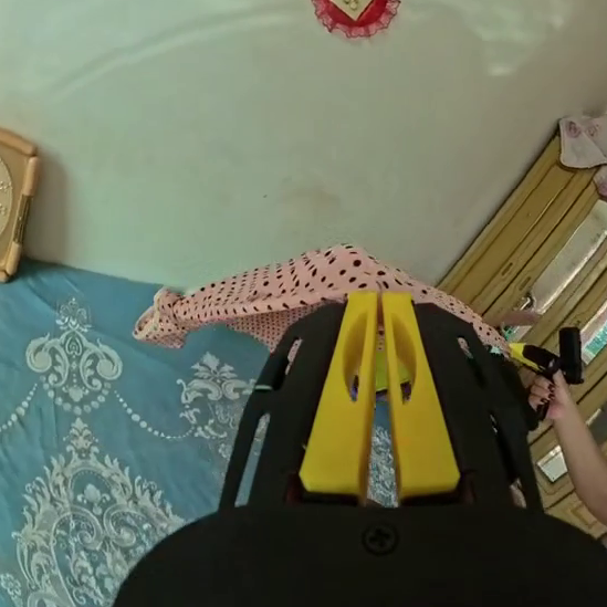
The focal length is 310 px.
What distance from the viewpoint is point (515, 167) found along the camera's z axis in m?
1.612

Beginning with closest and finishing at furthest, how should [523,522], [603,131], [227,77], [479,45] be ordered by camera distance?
[523,522] → [227,77] → [479,45] → [603,131]

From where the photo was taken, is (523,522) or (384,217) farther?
(384,217)

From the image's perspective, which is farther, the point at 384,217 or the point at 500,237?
the point at 500,237

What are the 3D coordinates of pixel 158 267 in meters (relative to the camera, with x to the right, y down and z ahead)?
(-0.549, -0.133, 1.125)

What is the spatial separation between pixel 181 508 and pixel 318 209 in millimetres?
1139

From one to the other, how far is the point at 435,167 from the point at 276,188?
0.820 m

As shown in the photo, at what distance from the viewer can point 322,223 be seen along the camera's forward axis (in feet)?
4.394

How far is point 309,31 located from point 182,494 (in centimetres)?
131.8

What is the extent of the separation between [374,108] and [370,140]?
135mm

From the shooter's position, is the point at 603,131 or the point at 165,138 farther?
the point at 603,131

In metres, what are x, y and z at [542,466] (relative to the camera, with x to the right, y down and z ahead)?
(1.425, 1.044, 1.379)

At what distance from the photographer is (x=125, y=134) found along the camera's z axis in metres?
0.783

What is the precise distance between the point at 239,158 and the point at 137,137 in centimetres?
34.3

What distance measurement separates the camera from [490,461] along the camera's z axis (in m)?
0.056

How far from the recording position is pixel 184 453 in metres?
0.723

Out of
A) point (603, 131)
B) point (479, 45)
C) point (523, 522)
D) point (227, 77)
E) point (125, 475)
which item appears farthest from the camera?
point (603, 131)

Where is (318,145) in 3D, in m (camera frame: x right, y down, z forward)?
(0.036, -0.583, 1.073)

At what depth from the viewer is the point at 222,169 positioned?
0.997 m

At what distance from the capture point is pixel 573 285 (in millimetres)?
1411

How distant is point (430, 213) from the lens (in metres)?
1.597

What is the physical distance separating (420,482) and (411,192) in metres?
1.580

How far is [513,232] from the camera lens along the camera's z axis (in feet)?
5.623
